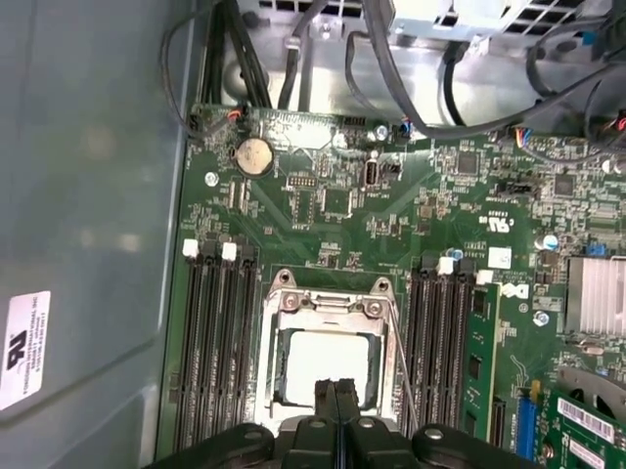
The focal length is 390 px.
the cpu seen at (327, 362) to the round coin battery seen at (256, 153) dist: 12.1 cm
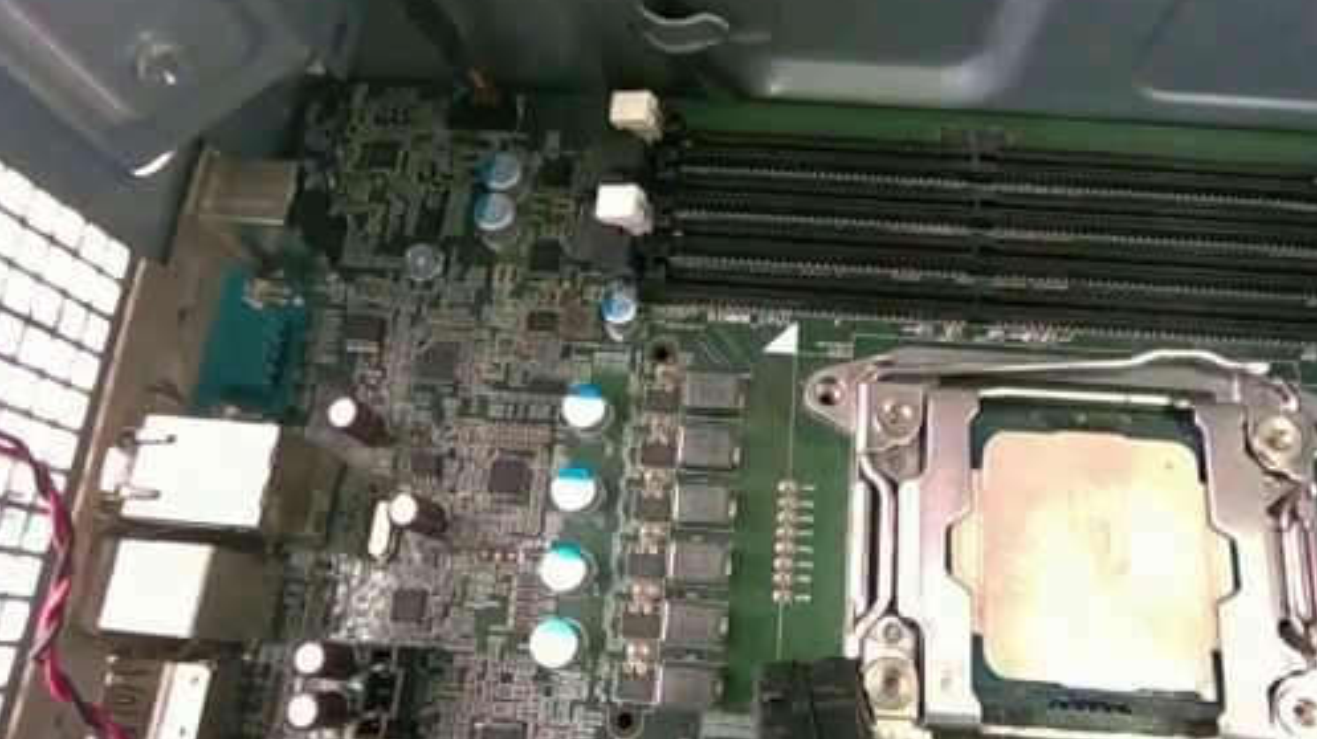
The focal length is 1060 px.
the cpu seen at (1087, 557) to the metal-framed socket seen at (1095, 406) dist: 2.8 cm
